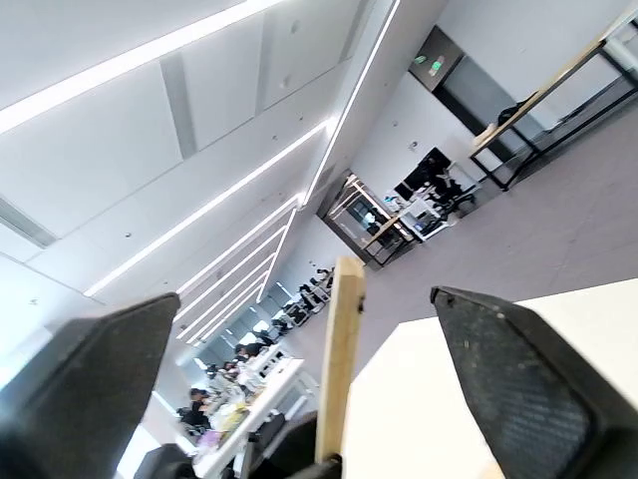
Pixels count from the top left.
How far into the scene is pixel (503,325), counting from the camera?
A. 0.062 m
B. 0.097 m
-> A. 0.062 m
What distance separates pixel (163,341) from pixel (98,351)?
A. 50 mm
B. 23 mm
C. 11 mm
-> B. 23 mm
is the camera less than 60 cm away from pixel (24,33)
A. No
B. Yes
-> A. No
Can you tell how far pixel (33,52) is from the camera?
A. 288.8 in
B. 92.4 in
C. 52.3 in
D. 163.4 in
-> C. 52.3 in
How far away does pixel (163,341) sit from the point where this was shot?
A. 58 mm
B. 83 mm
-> B. 83 mm
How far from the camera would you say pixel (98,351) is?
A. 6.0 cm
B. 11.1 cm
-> A. 6.0 cm
